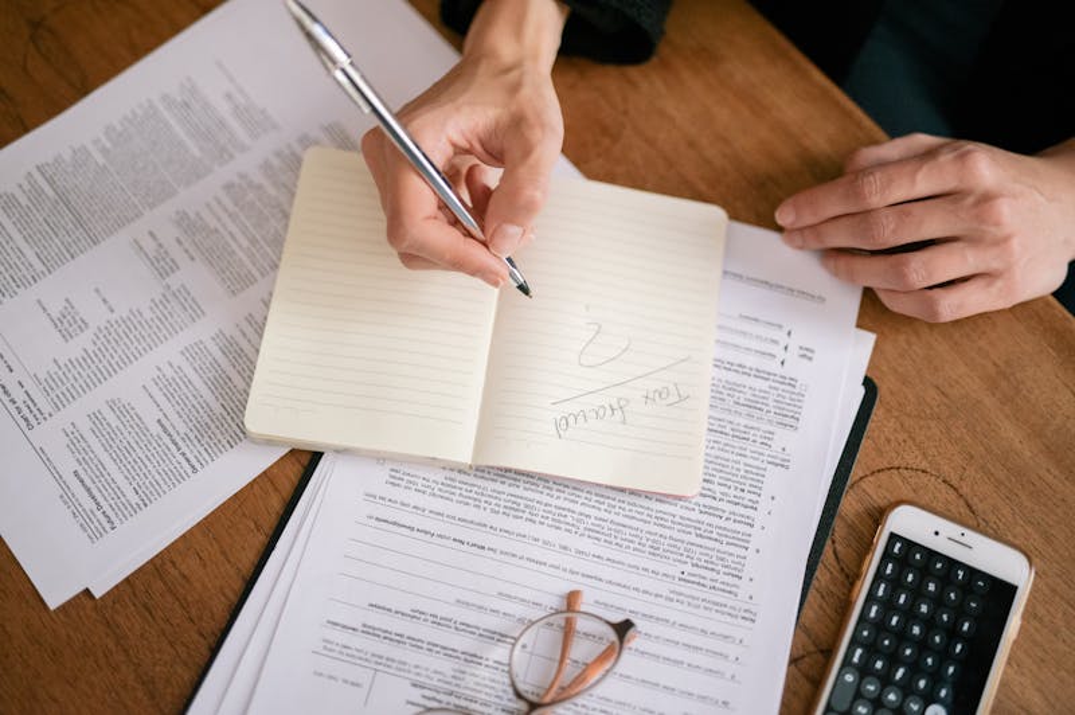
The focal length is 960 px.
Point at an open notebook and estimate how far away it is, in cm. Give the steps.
Position in the image: (504, 342)
Edge pixels: (266, 329), (710, 346)
Span in pixels = sqrt((710 - 266)^2 + (346 - 329)^2) = 444 px
True span ≈ 19.4 cm
Depth = focal length * true span / span in pixels = 960 * 19.4 / 444 = 41.9 cm
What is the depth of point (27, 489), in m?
0.405
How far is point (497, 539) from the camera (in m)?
0.406
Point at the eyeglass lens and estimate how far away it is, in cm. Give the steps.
Position in the image: (562, 656)
Edge pixels: (512, 682), (614, 631)
Span in pixels = sqrt((614 - 512)^2 + (682 - 631)^2) = 114 px
True span ≈ 4.7 cm
Depth = focal length * true span / span in pixels = 960 * 4.7 / 114 = 39.6 cm
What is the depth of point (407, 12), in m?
0.482
